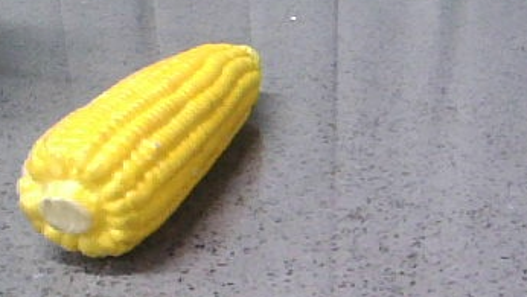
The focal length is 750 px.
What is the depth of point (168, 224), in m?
0.296
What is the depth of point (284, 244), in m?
0.286
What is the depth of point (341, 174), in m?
0.338
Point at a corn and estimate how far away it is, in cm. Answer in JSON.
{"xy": [116, 165], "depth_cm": 25.1}
